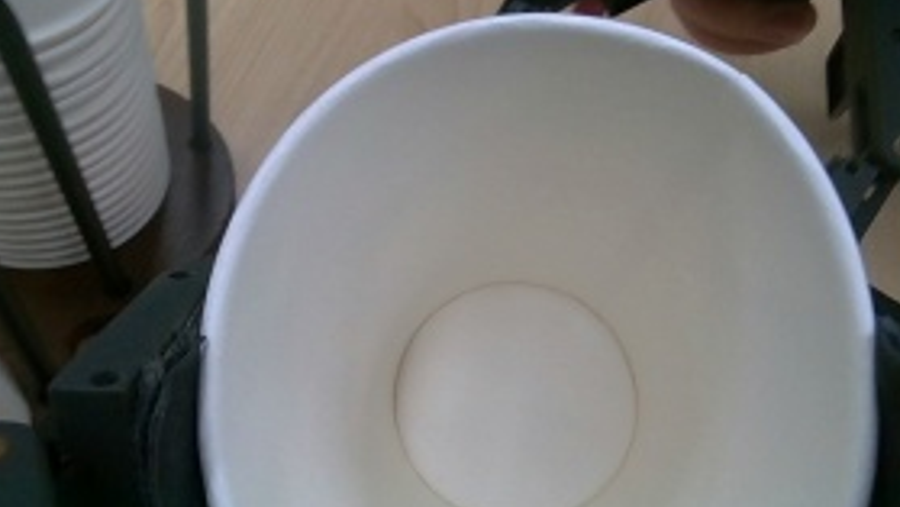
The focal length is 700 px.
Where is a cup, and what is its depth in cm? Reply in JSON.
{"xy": [533, 369], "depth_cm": 11.9}
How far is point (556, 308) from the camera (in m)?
0.119
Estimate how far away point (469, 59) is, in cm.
8.3
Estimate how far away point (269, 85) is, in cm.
29.3
